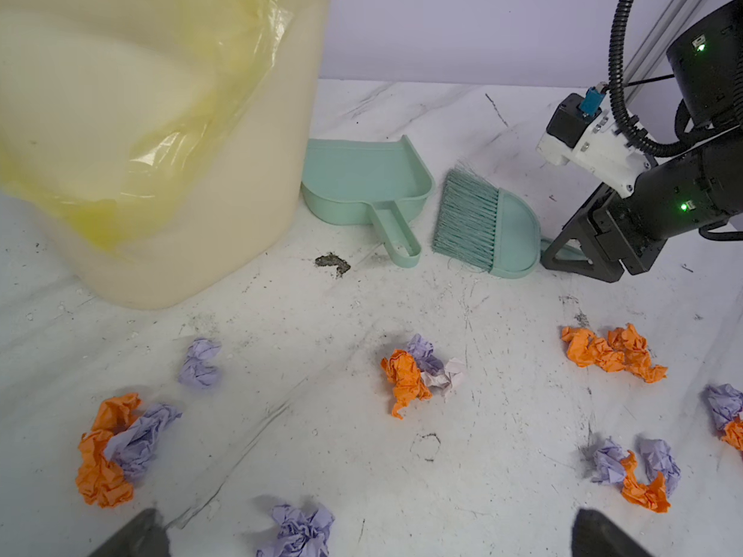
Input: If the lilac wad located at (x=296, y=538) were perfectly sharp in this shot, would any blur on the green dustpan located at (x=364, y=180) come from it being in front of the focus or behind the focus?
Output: behind the focus
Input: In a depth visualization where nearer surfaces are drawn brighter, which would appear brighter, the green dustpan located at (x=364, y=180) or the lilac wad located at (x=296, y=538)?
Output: the lilac wad
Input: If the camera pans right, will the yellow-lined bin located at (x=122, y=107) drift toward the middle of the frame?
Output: no
